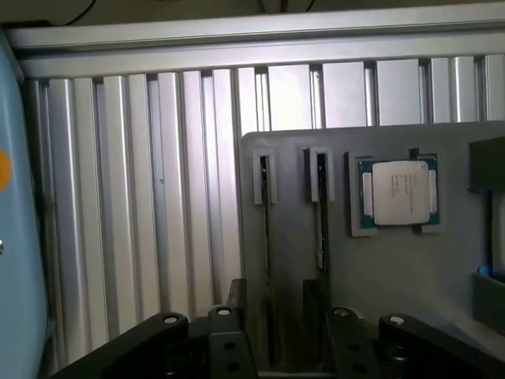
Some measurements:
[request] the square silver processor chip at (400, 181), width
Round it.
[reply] Roughly 4 cm.
